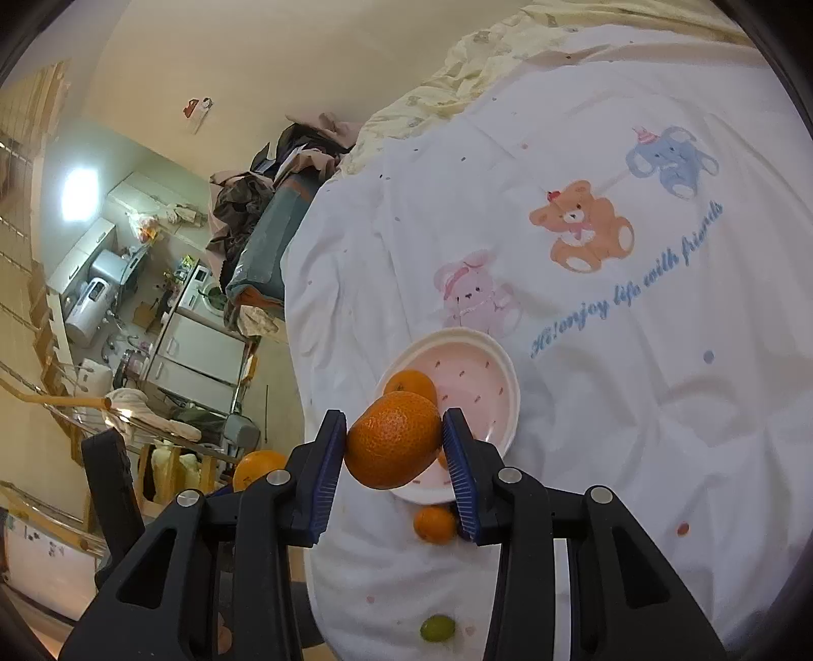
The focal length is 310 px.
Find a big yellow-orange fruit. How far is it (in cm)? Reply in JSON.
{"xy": [396, 437], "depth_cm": 11.1}
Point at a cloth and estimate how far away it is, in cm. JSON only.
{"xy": [659, 345], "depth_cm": 19.7}
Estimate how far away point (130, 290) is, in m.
2.236
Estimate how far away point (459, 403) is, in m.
0.339
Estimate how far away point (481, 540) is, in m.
0.063
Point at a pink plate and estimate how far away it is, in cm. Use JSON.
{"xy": [472, 375], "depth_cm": 34.2}
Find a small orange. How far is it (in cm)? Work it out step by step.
Position in the image: (416, 382)
Edge pixels: (389, 379), (435, 390)
Apparent span = √((435 - 389)² + (390 - 379)²) = 47 px
Actual span ≈ 5.3 cm
Distance from the camera = focal length × actual span / apparent span = 310 × 5.3 / 47 = 35.0 cm
